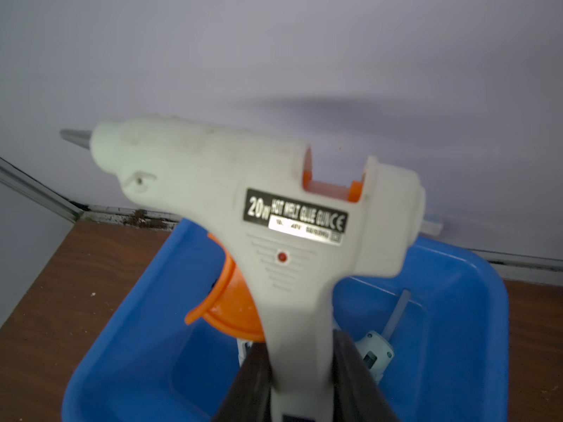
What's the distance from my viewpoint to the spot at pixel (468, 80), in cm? 15 cm
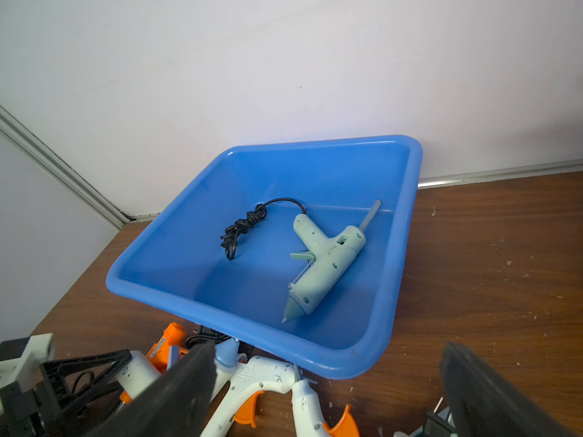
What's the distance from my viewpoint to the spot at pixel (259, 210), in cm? 50 cm
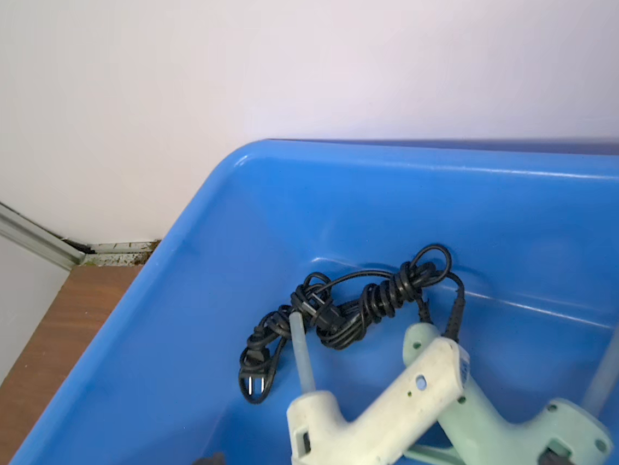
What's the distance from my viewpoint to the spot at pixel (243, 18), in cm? 22 cm
